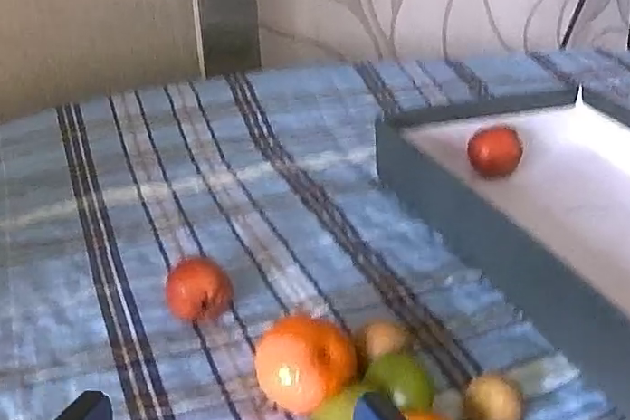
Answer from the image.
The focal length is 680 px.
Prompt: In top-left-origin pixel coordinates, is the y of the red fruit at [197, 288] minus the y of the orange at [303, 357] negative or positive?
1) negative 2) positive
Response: 1)

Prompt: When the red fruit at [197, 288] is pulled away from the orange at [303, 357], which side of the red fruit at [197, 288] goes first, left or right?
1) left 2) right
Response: 1)

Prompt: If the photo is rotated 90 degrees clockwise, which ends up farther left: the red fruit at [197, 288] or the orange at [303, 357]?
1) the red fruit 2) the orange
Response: 2)

